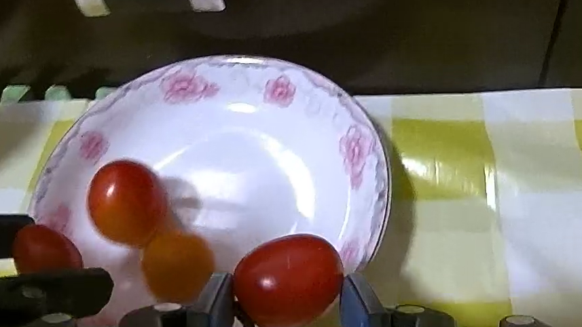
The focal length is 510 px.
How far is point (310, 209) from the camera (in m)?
0.26
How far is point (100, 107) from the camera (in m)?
0.29
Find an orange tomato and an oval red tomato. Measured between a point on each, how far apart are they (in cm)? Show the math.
Orange tomato: at (178, 264), depth: about 22.0 cm
Oval red tomato: at (46, 247), depth: about 17.8 cm
Offset across the image: about 4.6 cm
Depth offset = 22.0 - 17.8 = 4.2 cm
Total distance = sqrt(offset across the image^2 + depth offset^2) = sqrt(4.6^2 + 4.2^2) = 6.2 cm
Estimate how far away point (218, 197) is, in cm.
27.3
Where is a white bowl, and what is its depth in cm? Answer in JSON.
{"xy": [253, 131], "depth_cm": 29.4}
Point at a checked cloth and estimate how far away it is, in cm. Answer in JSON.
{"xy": [552, 205], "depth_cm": 24.2}
